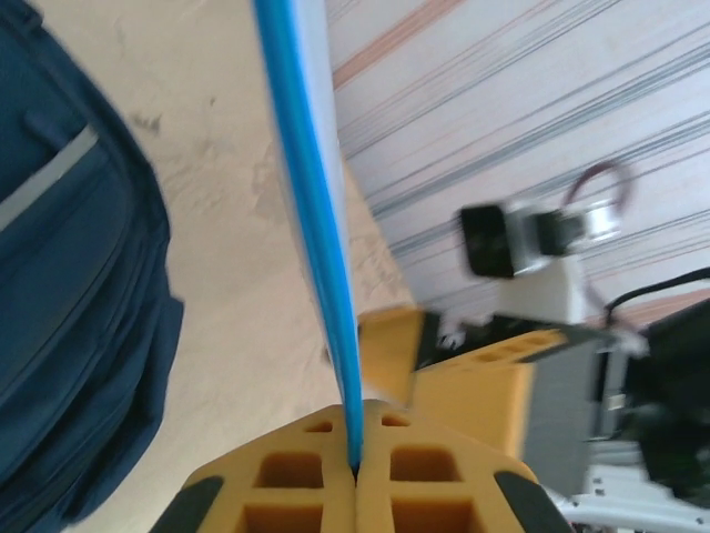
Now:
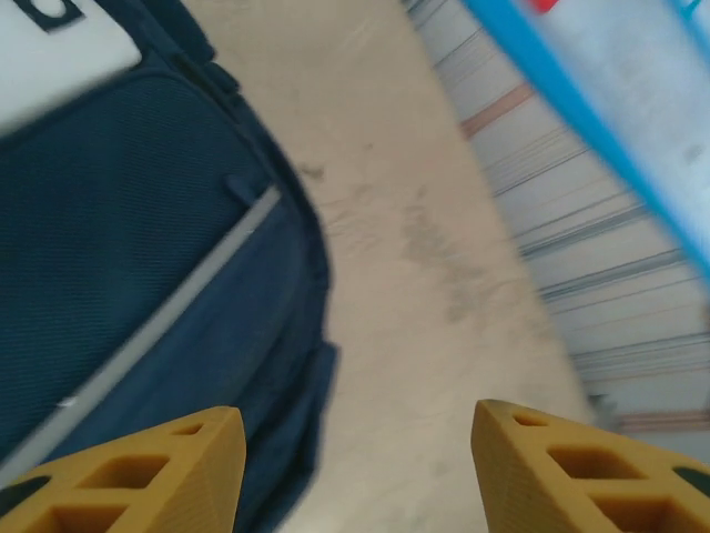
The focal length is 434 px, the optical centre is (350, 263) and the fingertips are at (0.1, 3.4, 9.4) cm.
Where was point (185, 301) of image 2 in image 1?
out of view
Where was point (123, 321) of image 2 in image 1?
out of view
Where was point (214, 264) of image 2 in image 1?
[14, 209]
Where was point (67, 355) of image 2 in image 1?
out of view
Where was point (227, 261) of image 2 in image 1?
[30, 205]
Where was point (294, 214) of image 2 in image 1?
[117, 159]
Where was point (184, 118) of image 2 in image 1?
out of view
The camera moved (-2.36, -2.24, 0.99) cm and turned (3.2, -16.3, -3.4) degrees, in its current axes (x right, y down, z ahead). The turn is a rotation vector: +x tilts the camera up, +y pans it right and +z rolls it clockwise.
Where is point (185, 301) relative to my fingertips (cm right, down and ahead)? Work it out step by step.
In image 1: out of view, so can't triangulate
Depth ≈ 22.9 cm
Right of the camera = (x - centre x) * depth / focal length = (185 - 350) * 22.9 / 434 = -8.7 cm
Down from the camera = (y - centre y) * depth / focal length = (301 - 263) * 22.9 / 434 = 2.0 cm
Offset = (right, down, depth) - fingertips = (-8.7, 2.0, 22.9) - (0.1, 3.4, 9.4) = (-8.8, -1.4, 13.5) cm
If I closed now, would that point be between the fingertips? no
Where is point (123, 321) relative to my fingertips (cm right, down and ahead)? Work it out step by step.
In image 1: out of view, so can't triangulate
Depth ≈ 20.8 cm
Right of the camera = (x - centre x) * depth / focal length = (123 - 350) * 20.8 / 434 = -10.9 cm
Down from the camera = (y - centre y) * depth / focal length = (321 - 263) * 20.8 / 434 = 2.8 cm
Offset = (right, down, depth) - fingertips = (-10.9, 2.8, 20.8) - (0.1, 3.4, 9.4) = (-11.0, -0.6, 11.4) cm
If I closed now, would that point be between the fingertips? no
